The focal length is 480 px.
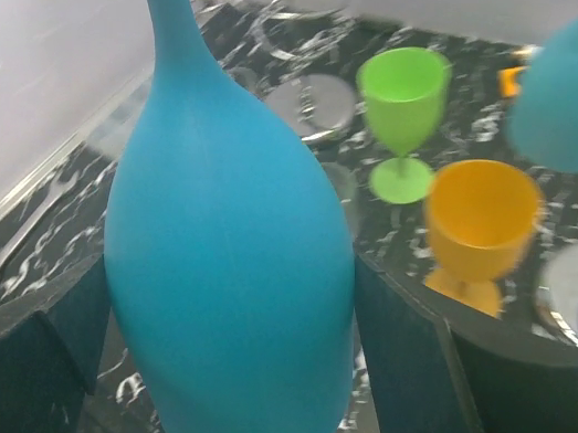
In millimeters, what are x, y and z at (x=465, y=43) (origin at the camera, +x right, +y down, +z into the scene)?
(268, -265, 752)

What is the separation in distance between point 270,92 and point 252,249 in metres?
0.69

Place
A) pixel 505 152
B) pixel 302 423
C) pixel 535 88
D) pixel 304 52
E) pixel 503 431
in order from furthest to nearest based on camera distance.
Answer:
pixel 304 52, pixel 505 152, pixel 535 88, pixel 302 423, pixel 503 431

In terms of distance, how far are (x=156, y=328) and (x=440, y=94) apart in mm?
428

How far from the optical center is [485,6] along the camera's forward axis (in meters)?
0.71

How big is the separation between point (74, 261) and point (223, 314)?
23.31 inches

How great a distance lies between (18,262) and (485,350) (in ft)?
2.31

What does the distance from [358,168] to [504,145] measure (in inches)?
7.11

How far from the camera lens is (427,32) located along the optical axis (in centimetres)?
78.7

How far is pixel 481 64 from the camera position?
718mm

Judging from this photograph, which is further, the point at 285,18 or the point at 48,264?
the point at 285,18

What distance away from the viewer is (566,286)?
1.631 ft

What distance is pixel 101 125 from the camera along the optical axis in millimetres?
743

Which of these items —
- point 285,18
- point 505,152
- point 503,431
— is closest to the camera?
point 503,431

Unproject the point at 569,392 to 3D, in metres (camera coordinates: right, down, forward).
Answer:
(0.030, 0.019, 0.056)

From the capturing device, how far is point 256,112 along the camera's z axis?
0.11 m

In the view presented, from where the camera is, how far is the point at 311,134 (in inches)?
26.62

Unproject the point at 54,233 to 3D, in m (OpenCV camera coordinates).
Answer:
(-0.341, 0.025, 0.666)

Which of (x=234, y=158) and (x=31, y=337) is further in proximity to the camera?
(x=234, y=158)

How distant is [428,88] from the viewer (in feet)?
1.65

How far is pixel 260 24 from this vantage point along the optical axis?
886 mm

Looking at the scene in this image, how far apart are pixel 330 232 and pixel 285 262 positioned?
0.67 inches

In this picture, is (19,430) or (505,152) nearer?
(19,430)
